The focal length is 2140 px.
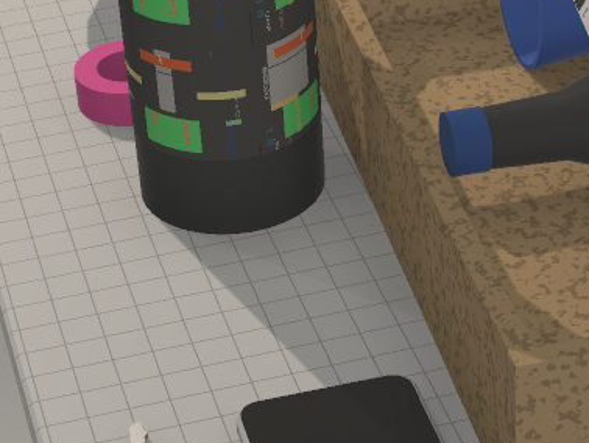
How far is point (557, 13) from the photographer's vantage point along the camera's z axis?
1.038 meters

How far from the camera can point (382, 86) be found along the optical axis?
0.938 metres

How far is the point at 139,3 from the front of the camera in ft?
3.056

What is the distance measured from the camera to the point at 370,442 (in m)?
0.842

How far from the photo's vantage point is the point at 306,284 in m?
0.947

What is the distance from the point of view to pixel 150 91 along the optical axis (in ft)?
3.135

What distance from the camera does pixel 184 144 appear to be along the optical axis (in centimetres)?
96.0
